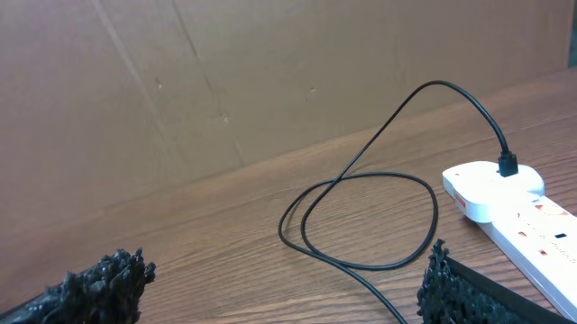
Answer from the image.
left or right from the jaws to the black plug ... right
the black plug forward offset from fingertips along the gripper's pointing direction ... 0.174 metres
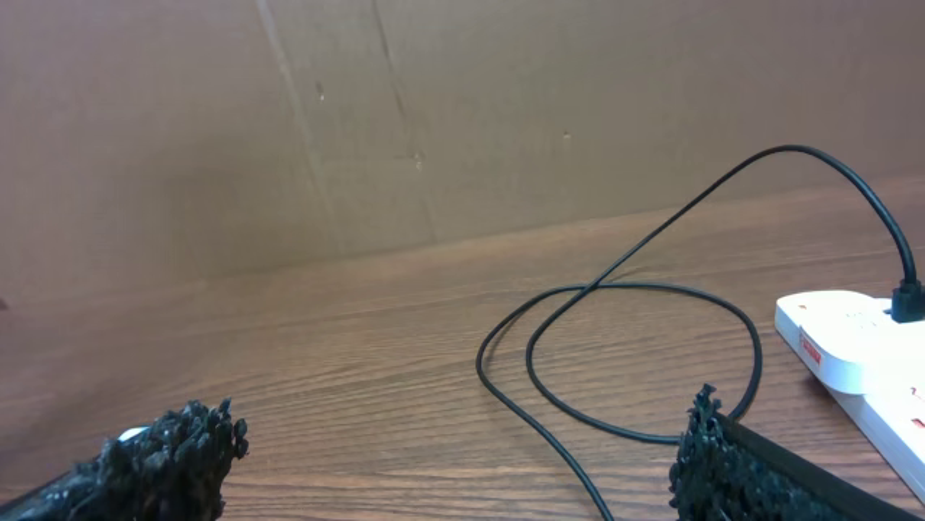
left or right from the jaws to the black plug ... right
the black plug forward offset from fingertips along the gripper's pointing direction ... 0.148 metres
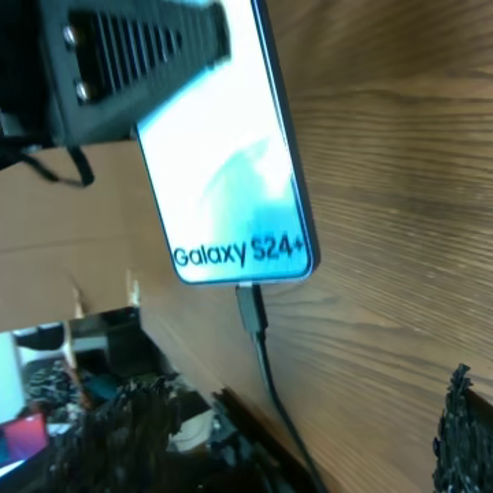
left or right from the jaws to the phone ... left
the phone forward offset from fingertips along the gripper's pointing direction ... 0.098 metres
